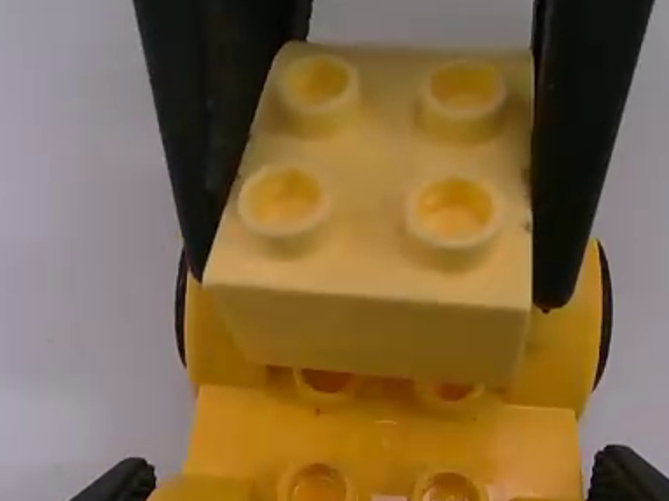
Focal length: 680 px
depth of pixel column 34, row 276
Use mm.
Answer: about 132 millimeters
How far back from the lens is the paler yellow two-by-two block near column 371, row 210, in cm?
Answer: about 7 centimeters
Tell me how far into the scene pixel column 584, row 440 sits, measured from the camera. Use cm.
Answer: about 11 centimeters
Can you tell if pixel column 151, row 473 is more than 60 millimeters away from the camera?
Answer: yes
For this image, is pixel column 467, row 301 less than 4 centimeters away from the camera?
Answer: no
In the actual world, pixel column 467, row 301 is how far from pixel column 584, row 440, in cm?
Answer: about 6 centimeters
